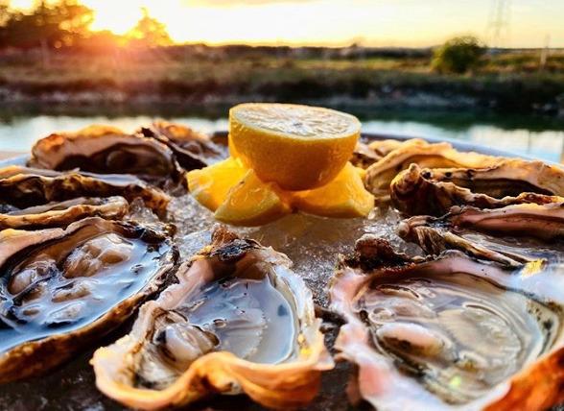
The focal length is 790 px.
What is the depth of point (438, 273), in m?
0.376
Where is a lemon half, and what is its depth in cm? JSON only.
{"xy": [293, 142], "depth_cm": 40.4}
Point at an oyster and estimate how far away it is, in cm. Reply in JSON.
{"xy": [106, 155], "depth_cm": 42.9}
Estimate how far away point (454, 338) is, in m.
0.362
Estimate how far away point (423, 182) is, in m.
0.401
